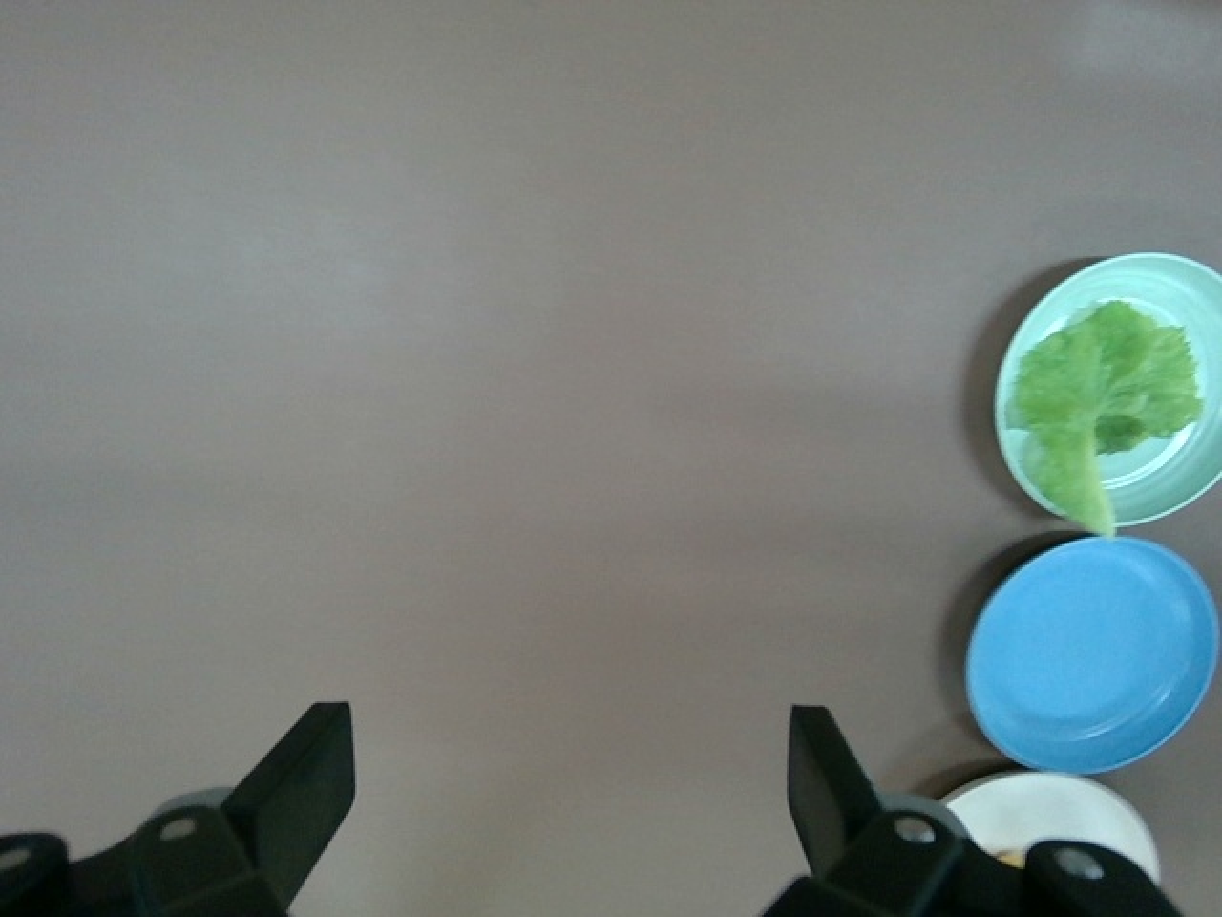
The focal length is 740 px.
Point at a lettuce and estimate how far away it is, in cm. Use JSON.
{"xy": [1104, 383], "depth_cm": 53.1}
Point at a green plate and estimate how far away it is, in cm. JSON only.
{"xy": [1152, 478], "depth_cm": 56.2}
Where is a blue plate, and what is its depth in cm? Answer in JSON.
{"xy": [1093, 654], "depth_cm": 58.8}
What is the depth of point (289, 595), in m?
0.561
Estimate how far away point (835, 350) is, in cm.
54.3
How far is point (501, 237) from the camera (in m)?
0.518
